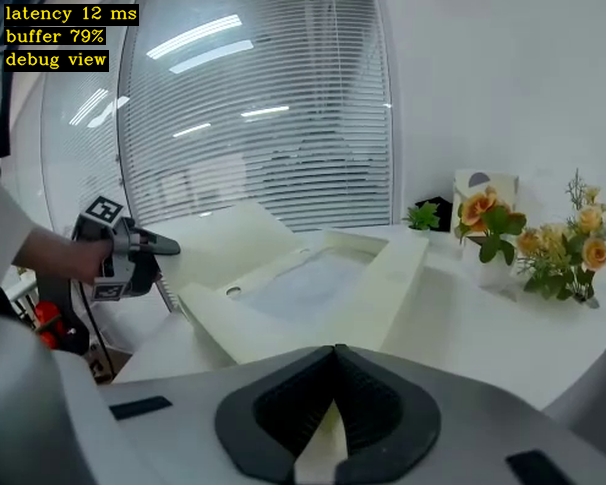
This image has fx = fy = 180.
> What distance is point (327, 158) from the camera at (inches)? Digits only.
23.1
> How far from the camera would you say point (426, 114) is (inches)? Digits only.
17.8
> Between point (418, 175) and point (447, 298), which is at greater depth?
point (418, 175)
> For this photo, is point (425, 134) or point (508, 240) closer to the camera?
point (508, 240)
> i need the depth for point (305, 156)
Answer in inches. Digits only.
23.3
